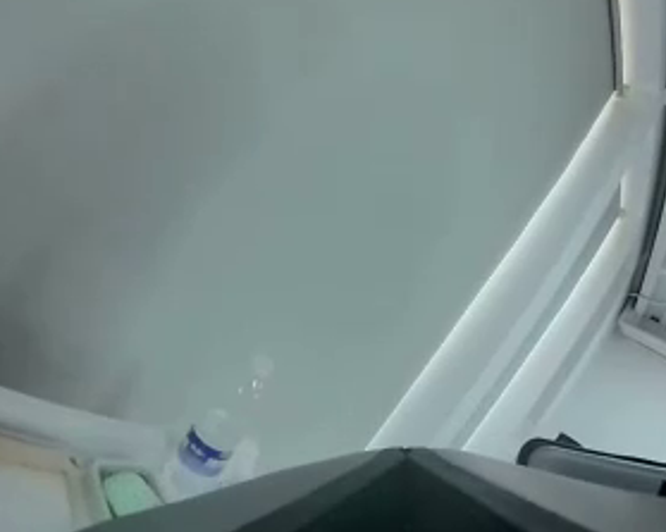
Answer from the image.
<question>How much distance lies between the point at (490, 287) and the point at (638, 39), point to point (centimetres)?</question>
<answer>112.8 centimeters</answer>
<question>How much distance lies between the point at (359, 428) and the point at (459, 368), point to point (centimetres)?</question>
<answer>38.2 centimeters</answer>
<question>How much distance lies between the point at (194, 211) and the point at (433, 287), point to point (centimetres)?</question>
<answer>68.1 centimeters</answer>
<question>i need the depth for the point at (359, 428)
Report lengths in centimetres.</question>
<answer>110.1 centimeters</answer>
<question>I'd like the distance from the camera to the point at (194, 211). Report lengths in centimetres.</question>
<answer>55.1 centimeters</answer>
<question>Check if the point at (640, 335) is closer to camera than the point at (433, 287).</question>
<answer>No</answer>
